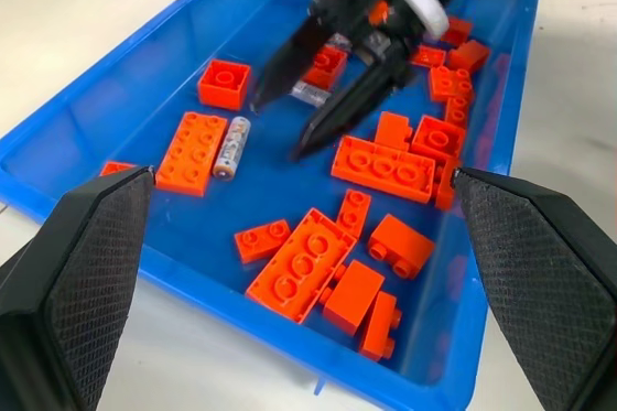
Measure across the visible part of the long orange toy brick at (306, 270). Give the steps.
Physical span ≈ 2.9 cm
Edges: (279, 251), (326, 285)
Span in pixels = √((326 − 279)² + (285 − 251)²) = 58 px
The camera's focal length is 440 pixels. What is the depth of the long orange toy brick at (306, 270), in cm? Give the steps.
Distance from the camera = focal length × physical span / span in pixels = 440 × 2.9 / 58 = 22.0 cm
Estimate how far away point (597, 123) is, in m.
0.32
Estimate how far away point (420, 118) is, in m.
0.30
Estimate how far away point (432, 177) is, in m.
0.25
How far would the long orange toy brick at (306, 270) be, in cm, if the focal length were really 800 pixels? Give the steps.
Distance from the camera = focal length × physical span / span in pixels = 800 × 2.9 / 58 = 40.0 cm
